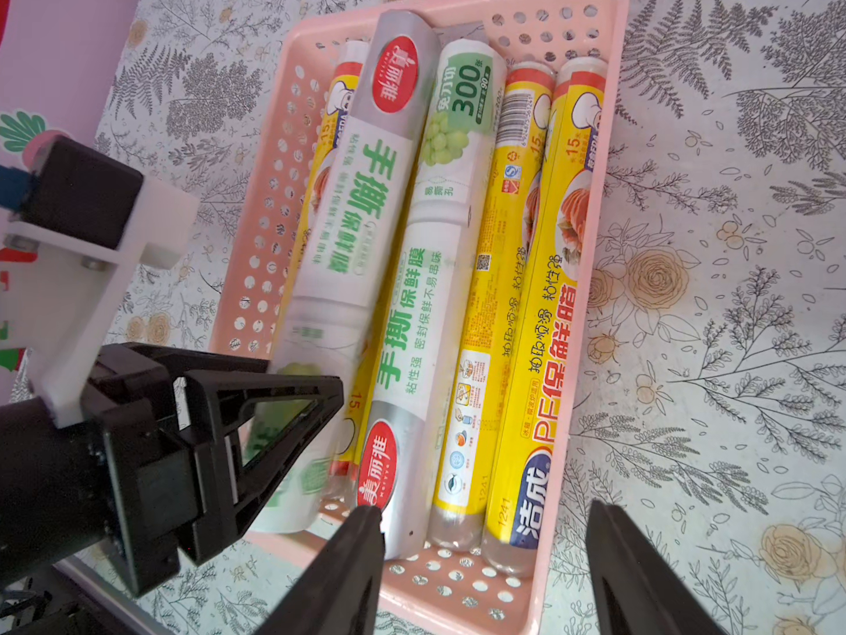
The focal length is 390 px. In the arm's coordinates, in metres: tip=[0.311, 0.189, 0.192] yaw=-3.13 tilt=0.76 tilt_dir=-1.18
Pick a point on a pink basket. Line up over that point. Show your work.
Pink basket: at (552, 18)
Where the gripper would land: (552, 471)
Gap right in the picture ≈ 0.008 m
Gap up in the picture ≈ 0.252 m
Picture right, in the arm's axes = (cos(yaw), sin(yaw)) = (cos(-3.13), sin(-3.13)) = (-1.000, -0.012)
Picture up, in the arm's axes = (-sin(yaw), cos(yaw)) = (0.012, -1.000)
Move = gap right × picture right + gap up × picture up = 0.008 × (-1.000, -0.012) + 0.252 × (0.012, -1.000) = (-0.005, -0.252) m
Goal = tip + move = (0.311, 0.189) + (-0.005, -0.252) = (0.306, -0.063) m
Length of the move = √((-0.005)² + (-0.252)²) = 0.252 m
Already lined up (within 0.02 m)? 0.252 ≥ 0.02, so no
